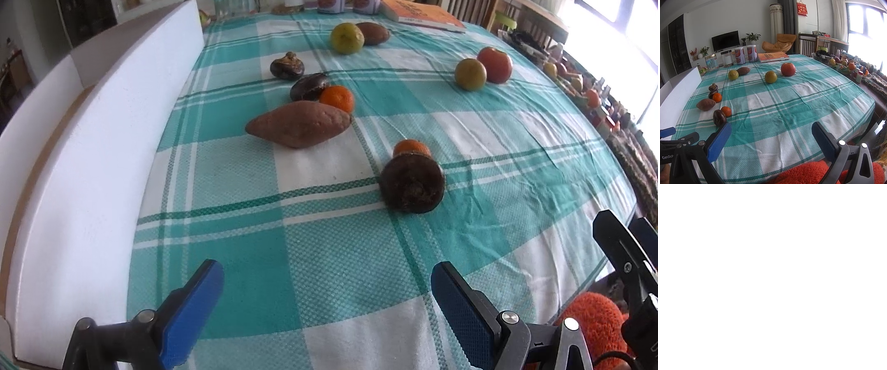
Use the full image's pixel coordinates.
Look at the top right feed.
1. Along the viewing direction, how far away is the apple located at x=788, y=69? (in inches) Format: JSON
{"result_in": 15.7}
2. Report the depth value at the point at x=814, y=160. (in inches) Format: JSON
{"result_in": 5.3}
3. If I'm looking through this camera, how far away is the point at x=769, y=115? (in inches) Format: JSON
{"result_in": 9.6}
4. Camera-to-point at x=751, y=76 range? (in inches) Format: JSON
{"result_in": 17.3}
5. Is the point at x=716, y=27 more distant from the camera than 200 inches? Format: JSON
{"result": false}
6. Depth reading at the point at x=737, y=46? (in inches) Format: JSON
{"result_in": 100.7}
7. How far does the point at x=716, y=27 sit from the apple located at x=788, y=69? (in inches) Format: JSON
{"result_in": 120.5}
